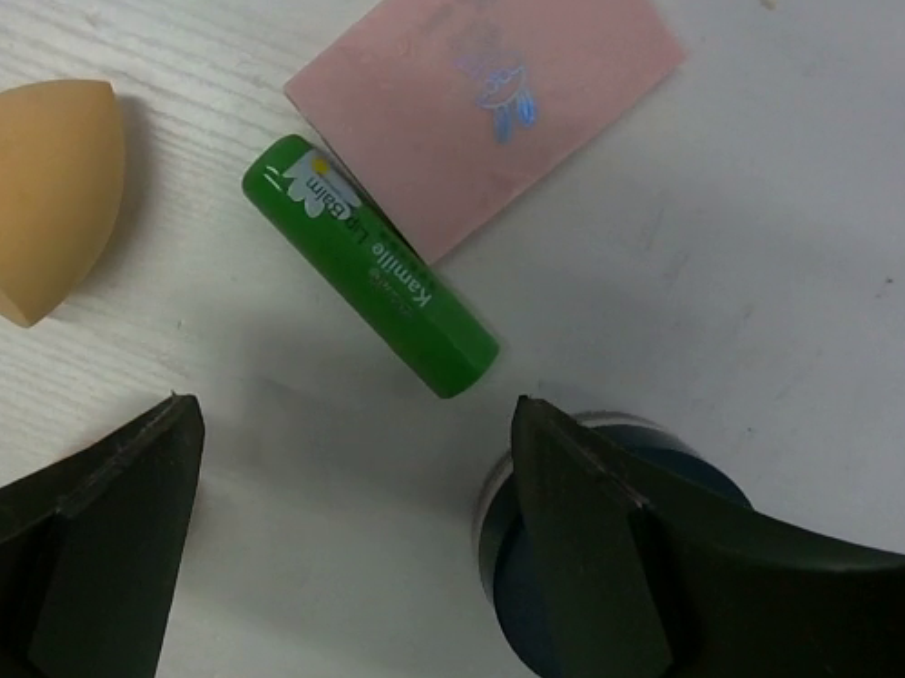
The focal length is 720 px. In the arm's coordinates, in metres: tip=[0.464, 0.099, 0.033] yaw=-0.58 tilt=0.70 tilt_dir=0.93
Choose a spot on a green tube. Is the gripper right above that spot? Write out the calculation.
Green tube: pixel (369, 265)
Going straight down, the gripper lands at: (349, 377)
Offset right in the image ≈ 0.004 m
Offset up in the image ≈ 0.029 m
Image right, in the arm's axes = (cos(yaw), sin(yaw)) = (cos(-0.58), sin(-0.58)) = (0.836, -0.548)
Image up, in the arm's axes = (-sin(yaw), cos(yaw)) = (0.548, 0.836)
Move = offset right × image right + offset up × image up = 0.004 × (0.836, -0.548) + 0.029 × (0.548, 0.836) = (0.019, 0.022) m
New position = tip + move = (0.464, 0.099) + (0.019, 0.022) = (0.483, 0.121) m
Length of the move = √(0.019² + 0.022²) = 0.029 m
Lined up (within 0.02 m)? 0.029 ≥ 0.02, so no
